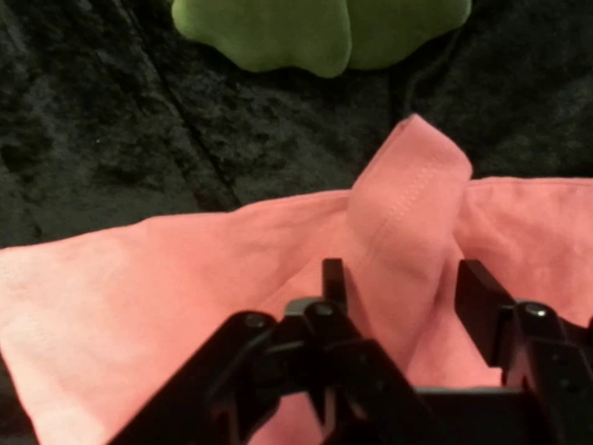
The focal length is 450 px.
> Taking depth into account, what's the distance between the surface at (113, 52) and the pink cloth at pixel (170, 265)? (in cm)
8.7 cm.
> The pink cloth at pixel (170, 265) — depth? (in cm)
18.9 cm.
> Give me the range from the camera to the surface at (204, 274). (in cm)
18.8 cm.
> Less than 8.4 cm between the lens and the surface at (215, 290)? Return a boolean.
False
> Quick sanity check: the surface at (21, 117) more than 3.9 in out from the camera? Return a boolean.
True
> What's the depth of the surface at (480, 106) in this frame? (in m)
0.183 m.
